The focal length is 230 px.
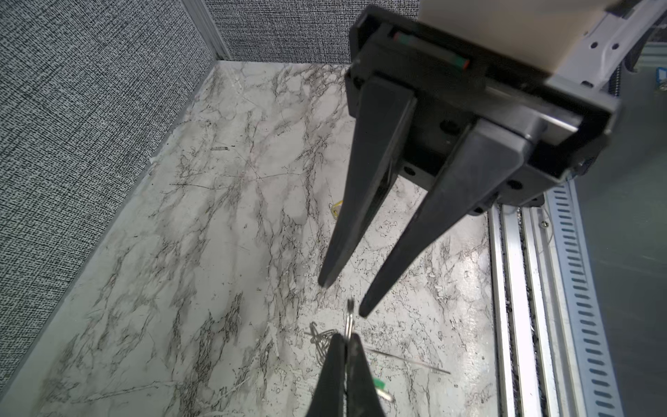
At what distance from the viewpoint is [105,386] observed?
0.346 meters

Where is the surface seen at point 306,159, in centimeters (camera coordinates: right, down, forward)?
(-7.6, -10.7, 48.5)

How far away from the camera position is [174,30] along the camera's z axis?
1.903 ft

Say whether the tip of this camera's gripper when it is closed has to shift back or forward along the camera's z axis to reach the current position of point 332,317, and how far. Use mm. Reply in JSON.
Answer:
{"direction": "forward", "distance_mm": 258}

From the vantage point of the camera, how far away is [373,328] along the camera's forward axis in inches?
13.43

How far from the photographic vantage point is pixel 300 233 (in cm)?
41.6

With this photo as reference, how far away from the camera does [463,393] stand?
0.299 meters

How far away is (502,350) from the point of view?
1.029 feet

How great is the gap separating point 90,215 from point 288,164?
405 mm

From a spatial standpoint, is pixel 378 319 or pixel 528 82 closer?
pixel 528 82

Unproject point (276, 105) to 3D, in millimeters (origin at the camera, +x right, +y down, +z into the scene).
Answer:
(-164, -247, 566)

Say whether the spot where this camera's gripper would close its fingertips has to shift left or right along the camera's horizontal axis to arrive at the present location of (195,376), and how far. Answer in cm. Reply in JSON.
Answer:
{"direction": "left", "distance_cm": 21.6}

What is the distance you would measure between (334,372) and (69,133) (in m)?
0.640

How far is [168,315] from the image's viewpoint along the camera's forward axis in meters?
0.380

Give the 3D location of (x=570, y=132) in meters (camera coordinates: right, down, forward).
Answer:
(0.077, -0.026, 0.079)

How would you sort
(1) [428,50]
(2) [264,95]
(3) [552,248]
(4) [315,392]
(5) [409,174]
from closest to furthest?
(4) [315,392] < (1) [428,50] < (5) [409,174] < (3) [552,248] < (2) [264,95]

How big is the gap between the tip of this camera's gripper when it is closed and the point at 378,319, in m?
0.274

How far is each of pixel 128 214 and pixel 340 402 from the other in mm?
604

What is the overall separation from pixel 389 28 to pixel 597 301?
451 mm

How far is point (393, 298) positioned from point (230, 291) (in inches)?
10.45

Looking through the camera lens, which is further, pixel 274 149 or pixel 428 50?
pixel 274 149

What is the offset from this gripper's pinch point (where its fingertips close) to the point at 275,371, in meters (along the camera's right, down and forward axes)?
(-0.096, 0.158, 0.237)

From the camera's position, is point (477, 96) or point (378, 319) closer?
point (477, 96)

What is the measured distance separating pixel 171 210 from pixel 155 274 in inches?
4.77

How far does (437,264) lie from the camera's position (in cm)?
37.0

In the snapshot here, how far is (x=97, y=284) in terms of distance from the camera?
0.416 metres

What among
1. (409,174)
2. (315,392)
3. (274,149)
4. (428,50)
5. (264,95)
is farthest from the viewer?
(264,95)
